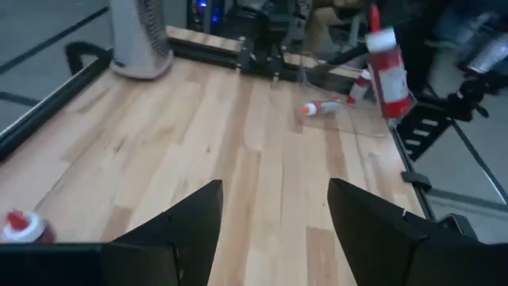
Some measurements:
Exercise: find the lateral displacement from the fingertips to the white cap near column 382, row 40. [cm]
=> right by 12.4
Give the straight-line distance between the bottle near column 27, row 229 and the tool tip. [cm] Number only.
=> 27.9
camera image wise should i go up or down to be aiming at the white cap near column 382, row 40
=> up
Along the gripper's axis, how far is the white cap near column 382, row 40 ahead of the jaws? [cm] Number only.
=> 19.9
